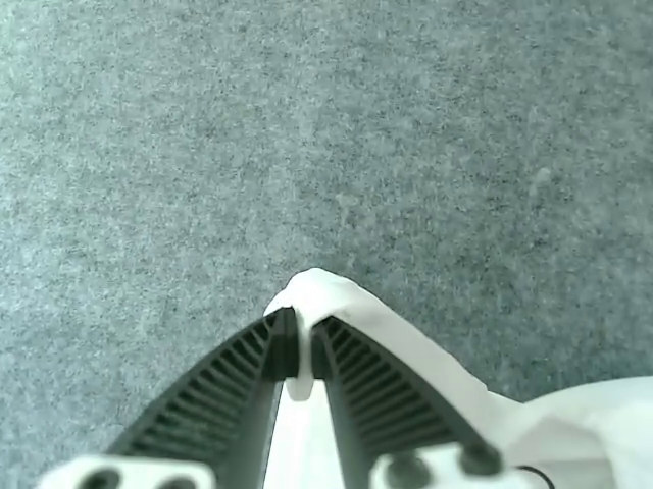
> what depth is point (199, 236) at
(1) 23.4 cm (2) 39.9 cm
1
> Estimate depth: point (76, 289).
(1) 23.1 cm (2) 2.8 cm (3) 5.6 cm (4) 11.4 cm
1
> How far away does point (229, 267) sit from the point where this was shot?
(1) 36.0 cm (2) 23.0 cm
2
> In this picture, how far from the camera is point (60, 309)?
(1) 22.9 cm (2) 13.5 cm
1
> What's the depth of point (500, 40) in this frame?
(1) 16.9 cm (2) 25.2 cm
2
